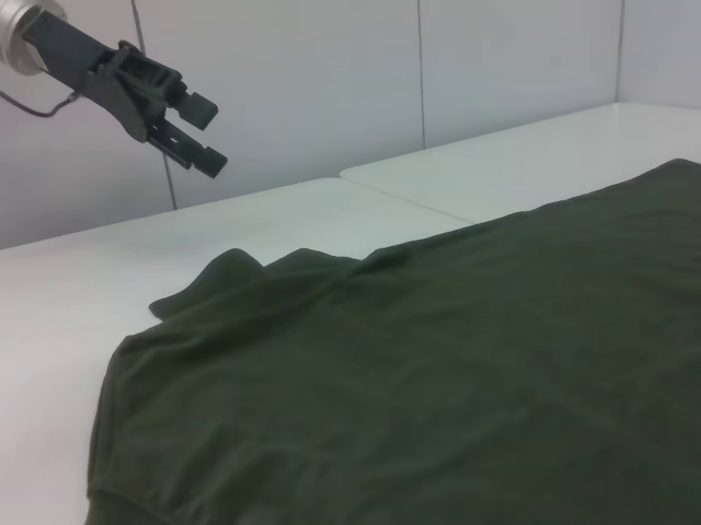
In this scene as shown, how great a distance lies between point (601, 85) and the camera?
3.891 ft

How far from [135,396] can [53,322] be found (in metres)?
0.170

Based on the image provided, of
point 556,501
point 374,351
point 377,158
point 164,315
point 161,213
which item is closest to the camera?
point 556,501

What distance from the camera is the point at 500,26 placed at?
3.431ft

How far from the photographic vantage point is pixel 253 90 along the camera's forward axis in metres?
0.891

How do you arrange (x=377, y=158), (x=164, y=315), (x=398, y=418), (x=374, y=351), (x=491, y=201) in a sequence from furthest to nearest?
(x=377, y=158), (x=491, y=201), (x=164, y=315), (x=374, y=351), (x=398, y=418)

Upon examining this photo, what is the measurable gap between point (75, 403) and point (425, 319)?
24.5cm

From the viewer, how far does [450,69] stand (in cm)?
103.0

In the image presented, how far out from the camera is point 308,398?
0.407 metres

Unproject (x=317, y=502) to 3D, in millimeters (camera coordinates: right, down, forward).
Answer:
(-19, 116, 325)

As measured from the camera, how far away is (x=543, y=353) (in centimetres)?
43.5

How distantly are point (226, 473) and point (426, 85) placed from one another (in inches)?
31.15

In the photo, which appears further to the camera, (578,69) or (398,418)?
(578,69)

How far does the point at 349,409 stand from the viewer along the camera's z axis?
0.394 meters

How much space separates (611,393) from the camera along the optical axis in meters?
0.388

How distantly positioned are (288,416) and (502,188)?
0.493 meters

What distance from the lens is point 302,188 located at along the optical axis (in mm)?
878

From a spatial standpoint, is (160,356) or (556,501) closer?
(556,501)

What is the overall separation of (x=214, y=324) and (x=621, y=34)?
98.0 centimetres

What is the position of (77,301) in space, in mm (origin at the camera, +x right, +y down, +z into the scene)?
(-246, 32, 589)

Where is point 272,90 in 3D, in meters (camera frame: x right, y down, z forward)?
(-0.115, -0.237, 0.903)

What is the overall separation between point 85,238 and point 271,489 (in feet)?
1.680

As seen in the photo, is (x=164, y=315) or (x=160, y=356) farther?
(x=164, y=315)
